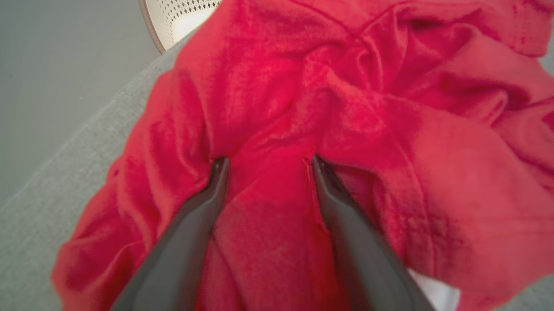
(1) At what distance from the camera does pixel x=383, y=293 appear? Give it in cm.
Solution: 5.2
